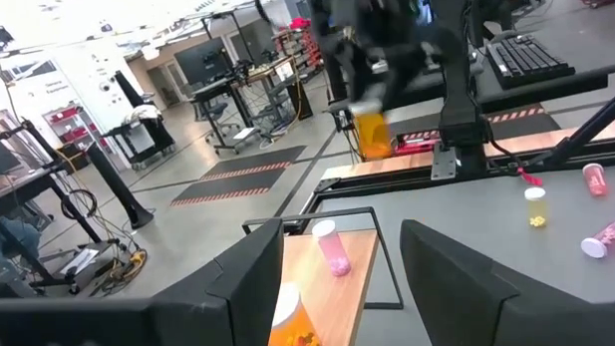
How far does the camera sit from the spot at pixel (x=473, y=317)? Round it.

About 6 cm.

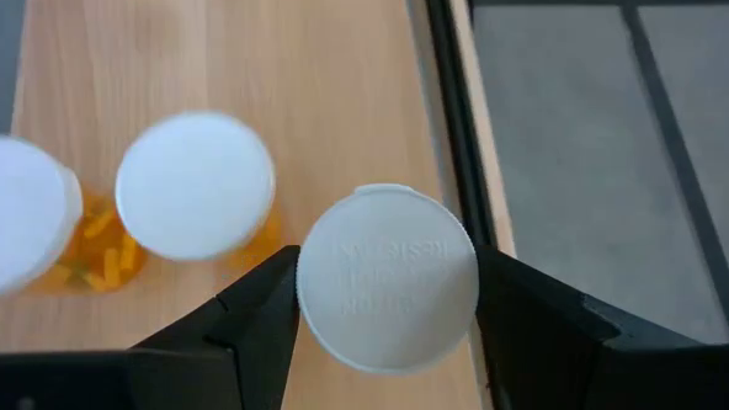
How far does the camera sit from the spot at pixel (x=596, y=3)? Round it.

About 142 cm.

